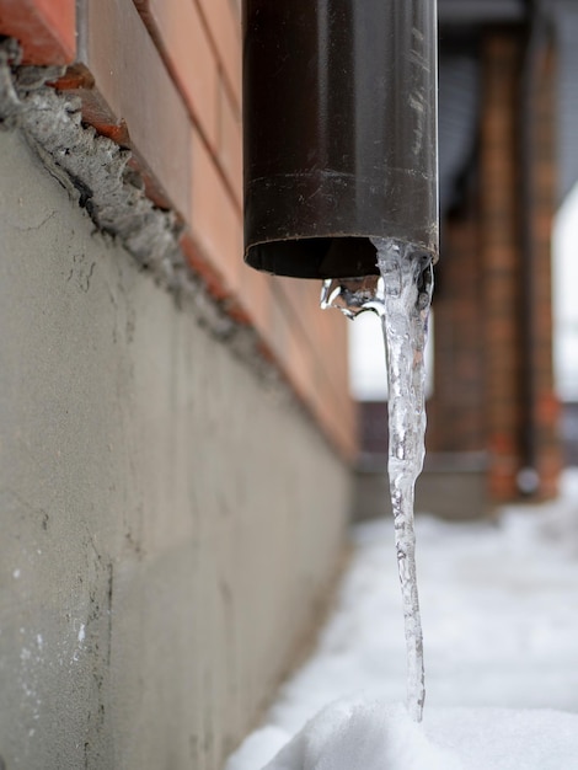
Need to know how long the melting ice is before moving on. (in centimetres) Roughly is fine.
24
